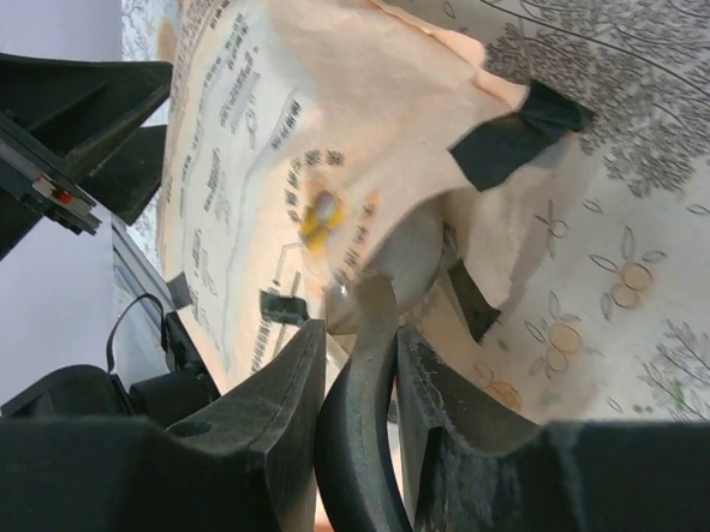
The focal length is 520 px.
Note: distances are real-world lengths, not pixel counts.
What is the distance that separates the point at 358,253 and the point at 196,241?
120 millimetres

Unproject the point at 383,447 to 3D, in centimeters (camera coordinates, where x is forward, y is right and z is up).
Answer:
(10.7, 0.6, -3.7)

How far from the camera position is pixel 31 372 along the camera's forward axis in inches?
26.89

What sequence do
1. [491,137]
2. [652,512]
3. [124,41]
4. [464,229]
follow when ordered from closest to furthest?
1. [652,512]
2. [491,137]
3. [464,229]
4. [124,41]

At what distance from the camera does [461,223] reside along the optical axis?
0.223 m

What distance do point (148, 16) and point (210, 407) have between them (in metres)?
0.473

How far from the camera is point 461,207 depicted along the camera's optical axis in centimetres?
22.2

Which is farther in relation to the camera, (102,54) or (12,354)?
(12,354)

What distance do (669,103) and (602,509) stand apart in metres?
0.160

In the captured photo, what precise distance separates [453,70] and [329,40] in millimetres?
44

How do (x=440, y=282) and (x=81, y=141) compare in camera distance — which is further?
(x=81, y=141)

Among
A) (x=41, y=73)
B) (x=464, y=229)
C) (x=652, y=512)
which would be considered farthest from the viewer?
(x=41, y=73)

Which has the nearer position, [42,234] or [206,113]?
[206,113]

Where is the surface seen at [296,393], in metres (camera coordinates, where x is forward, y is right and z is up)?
(0.092, -0.010, -0.023)

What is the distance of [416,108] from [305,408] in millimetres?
103

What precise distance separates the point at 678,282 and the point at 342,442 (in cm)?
12.1

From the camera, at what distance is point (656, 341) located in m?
0.167

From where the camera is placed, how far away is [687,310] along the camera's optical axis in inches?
6.25

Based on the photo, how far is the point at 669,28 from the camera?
15.1 cm

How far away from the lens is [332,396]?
11.7cm

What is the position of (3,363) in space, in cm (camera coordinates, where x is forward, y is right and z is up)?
(65.3, -44.1, -12.2)

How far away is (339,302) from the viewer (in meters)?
0.157

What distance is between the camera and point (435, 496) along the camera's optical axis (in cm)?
7.4
